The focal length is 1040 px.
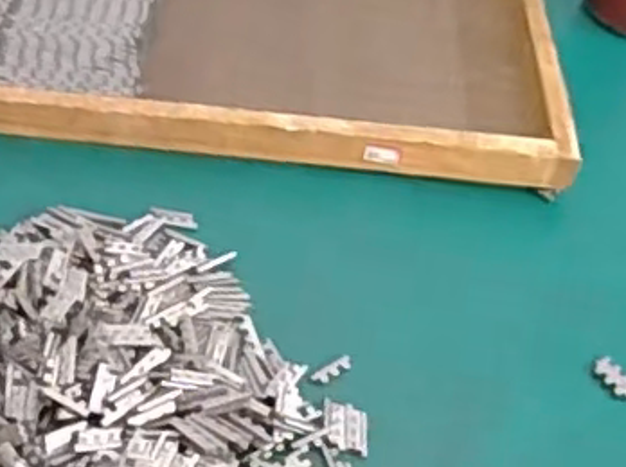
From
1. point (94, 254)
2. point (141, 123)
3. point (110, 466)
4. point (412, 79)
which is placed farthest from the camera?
point (412, 79)

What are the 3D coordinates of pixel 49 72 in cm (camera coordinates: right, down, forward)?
(-13.9, -8.5, 53.6)

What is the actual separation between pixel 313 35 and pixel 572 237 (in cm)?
19.0

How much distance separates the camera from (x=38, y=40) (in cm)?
55.3

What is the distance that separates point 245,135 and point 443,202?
113 mm

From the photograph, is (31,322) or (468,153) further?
(468,153)

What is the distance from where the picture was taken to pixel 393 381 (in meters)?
0.47

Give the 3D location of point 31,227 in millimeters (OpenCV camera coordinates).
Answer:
(-135, -3, 486)

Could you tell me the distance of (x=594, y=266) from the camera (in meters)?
0.53

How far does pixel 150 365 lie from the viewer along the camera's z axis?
436 mm

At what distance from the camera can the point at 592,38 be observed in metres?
0.69

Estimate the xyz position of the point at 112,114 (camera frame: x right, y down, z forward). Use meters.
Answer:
(-0.103, -0.061, 0.523)

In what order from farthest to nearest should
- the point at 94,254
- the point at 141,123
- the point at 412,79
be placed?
1. the point at 412,79
2. the point at 141,123
3. the point at 94,254

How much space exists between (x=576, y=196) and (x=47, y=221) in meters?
0.28

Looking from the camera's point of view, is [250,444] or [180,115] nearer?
[250,444]

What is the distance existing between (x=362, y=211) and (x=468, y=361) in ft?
0.36

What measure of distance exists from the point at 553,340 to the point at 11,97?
0.29 m

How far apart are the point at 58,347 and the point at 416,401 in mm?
157

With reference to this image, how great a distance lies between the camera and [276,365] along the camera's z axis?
0.46m

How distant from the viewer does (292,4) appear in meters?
0.63

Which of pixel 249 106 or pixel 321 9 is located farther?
pixel 321 9

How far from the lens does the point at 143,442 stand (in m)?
0.41

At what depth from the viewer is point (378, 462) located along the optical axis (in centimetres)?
43.9
